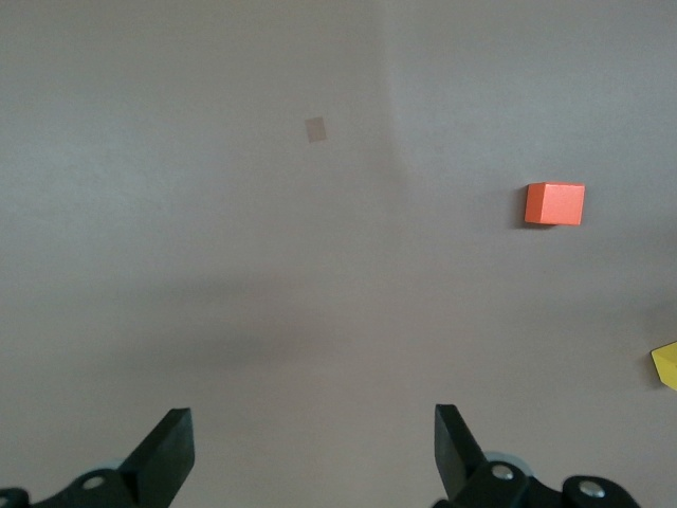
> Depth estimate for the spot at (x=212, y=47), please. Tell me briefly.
51.4 cm from the camera.
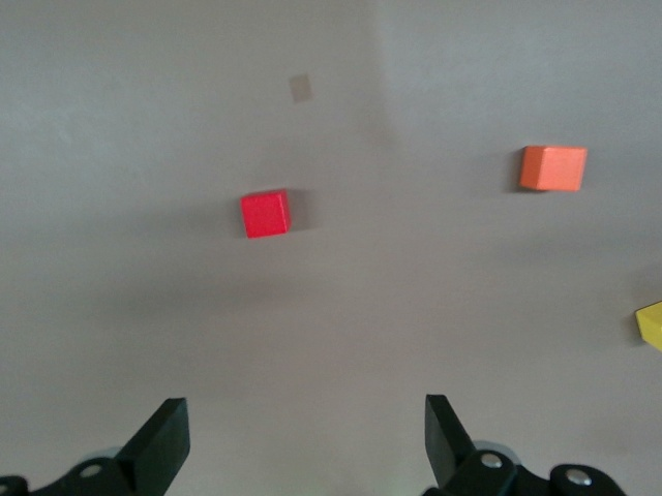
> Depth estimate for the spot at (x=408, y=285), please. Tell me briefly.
54.0 cm from the camera.
